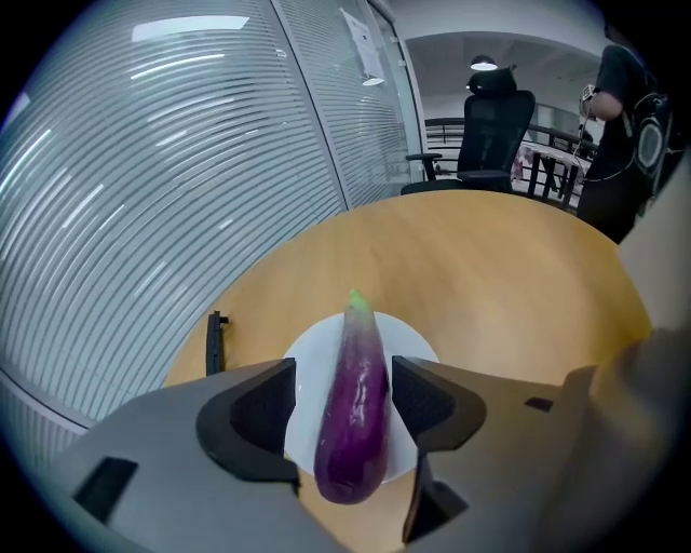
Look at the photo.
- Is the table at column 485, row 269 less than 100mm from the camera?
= no
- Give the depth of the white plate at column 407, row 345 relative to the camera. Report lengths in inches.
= 5.1
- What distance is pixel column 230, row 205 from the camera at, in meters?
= 0.314
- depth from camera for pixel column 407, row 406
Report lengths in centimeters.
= 6.9
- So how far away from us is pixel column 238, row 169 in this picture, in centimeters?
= 30.3
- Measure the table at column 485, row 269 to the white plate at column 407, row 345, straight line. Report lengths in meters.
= 0.144
